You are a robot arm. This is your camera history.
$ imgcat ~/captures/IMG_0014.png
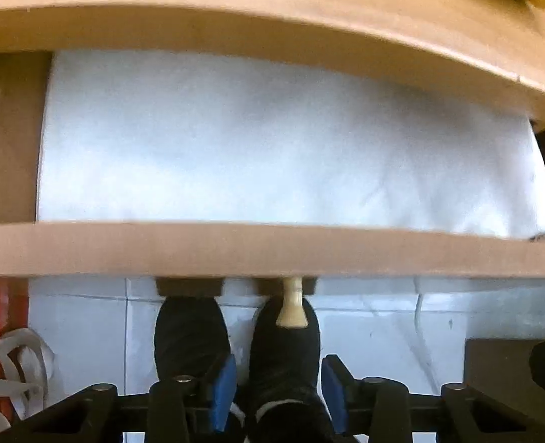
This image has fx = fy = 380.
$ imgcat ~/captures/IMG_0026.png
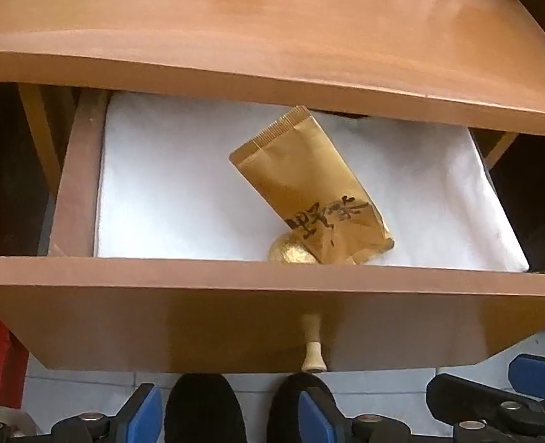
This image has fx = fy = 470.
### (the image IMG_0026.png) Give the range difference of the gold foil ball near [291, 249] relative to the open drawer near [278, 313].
0.101 meters.

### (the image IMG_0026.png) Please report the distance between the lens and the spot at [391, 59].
0.253 meters from the camera.

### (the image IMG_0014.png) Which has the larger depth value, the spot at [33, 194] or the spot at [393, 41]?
Looks like the spot at [33, 194].

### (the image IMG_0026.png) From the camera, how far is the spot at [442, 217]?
0.357 meters.

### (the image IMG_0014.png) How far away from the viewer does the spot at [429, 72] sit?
Looks like 0.093 meters.

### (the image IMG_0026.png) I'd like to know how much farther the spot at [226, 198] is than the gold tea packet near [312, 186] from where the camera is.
0.063 meters farther.

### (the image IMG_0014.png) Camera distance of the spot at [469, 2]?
0.084 meters, roughly.

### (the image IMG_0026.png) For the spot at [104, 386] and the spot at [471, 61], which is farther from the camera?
Farther: the spot at [104, 386]

